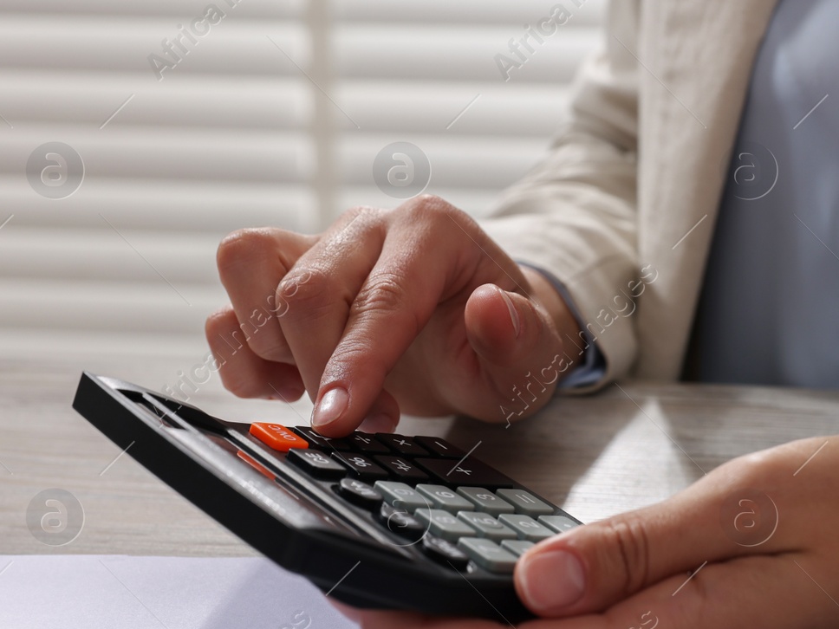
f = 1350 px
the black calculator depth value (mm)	337
